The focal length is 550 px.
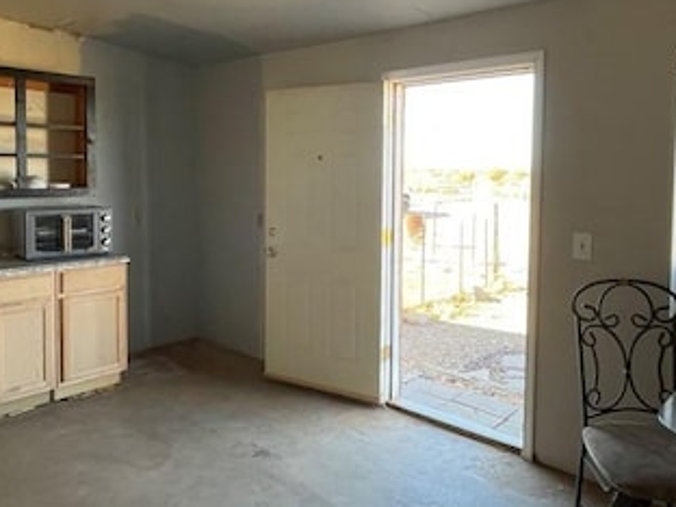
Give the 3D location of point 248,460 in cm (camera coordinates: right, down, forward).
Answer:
(-46, 104, 295)

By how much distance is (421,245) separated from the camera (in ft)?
19.7

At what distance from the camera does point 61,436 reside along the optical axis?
3.19 metres

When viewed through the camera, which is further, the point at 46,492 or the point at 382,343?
the point at 382,343

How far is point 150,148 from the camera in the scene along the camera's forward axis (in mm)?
4428

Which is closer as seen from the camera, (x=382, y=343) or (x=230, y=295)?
(x=382, y=343)

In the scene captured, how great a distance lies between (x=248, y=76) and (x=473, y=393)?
2837 millimetres

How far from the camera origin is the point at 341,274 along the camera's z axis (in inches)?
144

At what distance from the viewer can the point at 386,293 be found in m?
3.55

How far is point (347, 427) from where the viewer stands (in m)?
3.34

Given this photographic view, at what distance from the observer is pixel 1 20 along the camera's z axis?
3.50m

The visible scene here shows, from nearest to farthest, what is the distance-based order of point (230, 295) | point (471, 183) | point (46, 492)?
point (46, 492), point (230, 295), point (471, 183)

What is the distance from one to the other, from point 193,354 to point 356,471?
212 centimetres

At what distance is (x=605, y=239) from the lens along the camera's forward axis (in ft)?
8.47

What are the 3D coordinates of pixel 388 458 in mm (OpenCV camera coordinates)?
(265, 1048, 3000)

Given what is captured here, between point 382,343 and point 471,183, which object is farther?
point 471,183

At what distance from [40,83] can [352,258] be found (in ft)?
7.95

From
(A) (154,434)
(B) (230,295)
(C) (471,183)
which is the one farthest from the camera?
(C) (471,183)

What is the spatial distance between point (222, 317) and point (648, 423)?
327 centimetres

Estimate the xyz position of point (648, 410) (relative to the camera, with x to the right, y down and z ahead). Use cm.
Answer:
(137, 68, 252)

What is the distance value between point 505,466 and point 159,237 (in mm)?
3106

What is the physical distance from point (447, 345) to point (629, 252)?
2497 mm

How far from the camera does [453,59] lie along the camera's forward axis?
2.97m
